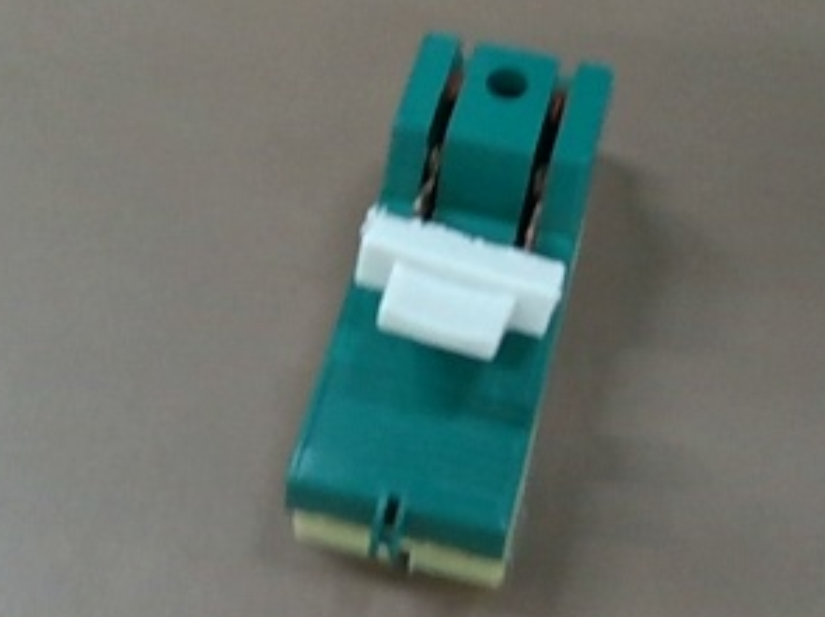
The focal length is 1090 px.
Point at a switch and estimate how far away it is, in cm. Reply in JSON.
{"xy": [441, 365], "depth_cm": 21.2}
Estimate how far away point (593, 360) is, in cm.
24.8
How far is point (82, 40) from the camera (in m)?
0.29
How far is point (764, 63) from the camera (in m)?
0.29
